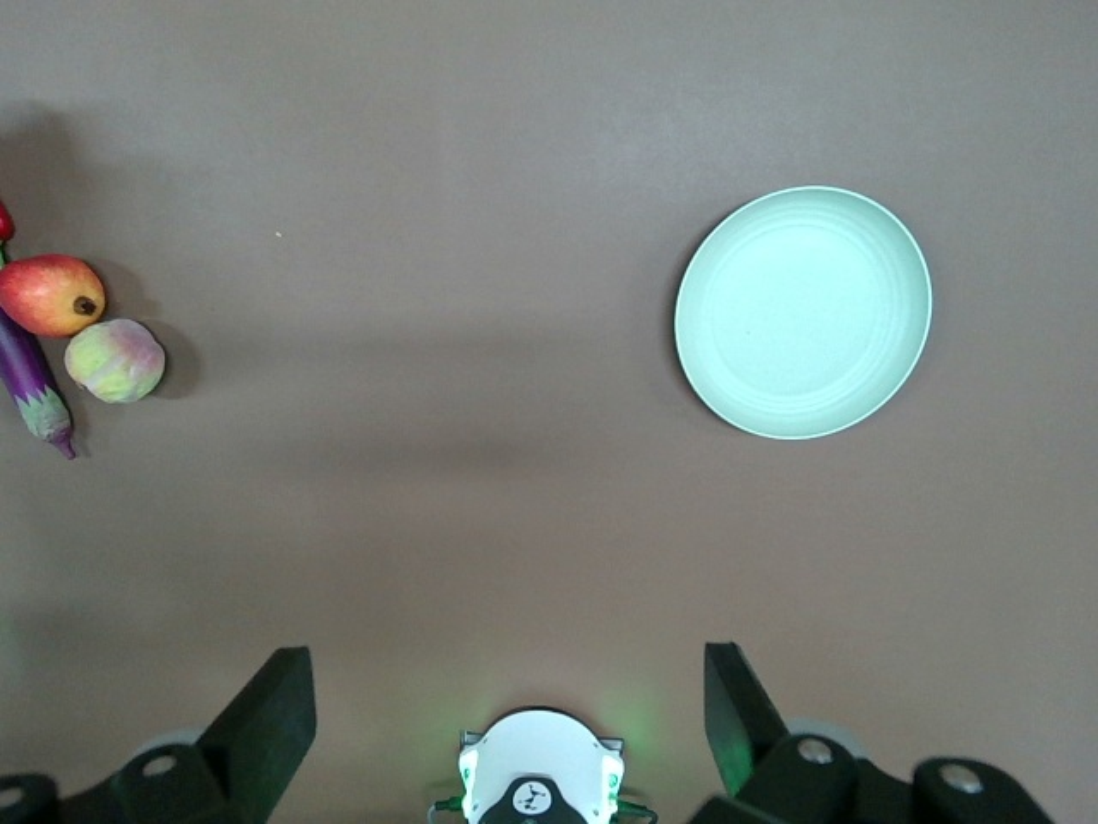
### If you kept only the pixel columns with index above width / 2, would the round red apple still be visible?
no

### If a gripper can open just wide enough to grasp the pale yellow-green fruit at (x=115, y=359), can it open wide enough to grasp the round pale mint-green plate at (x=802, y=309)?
no

